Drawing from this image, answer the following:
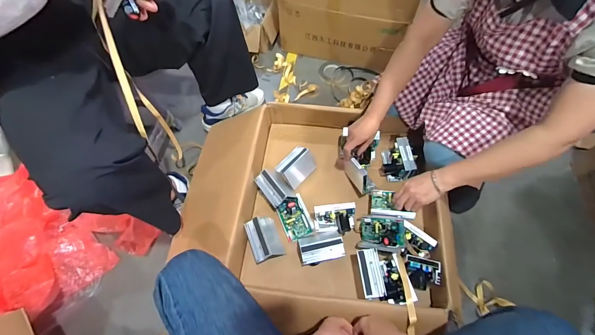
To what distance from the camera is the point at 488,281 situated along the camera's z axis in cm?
92.2

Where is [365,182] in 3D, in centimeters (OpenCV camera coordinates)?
(19.1, 4.2, 82.3)

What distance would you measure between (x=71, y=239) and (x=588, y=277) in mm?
1611

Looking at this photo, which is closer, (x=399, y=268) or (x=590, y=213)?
(x=399, y=268)

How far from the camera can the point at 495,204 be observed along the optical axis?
1010 mm

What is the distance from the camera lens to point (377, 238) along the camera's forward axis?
0.778 m

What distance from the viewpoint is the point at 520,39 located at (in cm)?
59.8

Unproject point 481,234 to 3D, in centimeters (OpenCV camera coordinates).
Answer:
(61.9, 22.6, 98.8)

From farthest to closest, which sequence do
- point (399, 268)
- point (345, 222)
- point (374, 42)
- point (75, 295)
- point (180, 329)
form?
point (374, 42), point (75, 295), point (345, 222), point (399, 268), point (180, 329)

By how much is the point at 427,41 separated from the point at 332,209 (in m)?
0.486

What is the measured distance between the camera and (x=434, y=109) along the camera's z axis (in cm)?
75.9

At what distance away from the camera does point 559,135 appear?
0.568 metres

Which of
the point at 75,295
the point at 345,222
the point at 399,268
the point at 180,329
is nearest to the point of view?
the point at 180,329

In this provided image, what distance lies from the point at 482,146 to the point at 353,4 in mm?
737

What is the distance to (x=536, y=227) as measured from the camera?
0.976 metres

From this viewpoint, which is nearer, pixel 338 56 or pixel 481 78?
pixel 481 78

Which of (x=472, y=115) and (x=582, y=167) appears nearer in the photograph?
(x=472, y=115)

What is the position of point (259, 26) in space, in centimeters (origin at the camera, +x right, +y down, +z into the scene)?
(-16.4, -60.8, 126.7)

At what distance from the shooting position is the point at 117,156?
1.937 ft

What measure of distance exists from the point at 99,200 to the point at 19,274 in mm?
539

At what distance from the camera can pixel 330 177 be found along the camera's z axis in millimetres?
937

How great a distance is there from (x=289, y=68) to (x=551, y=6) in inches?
38.09

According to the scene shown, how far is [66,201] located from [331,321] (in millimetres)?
590
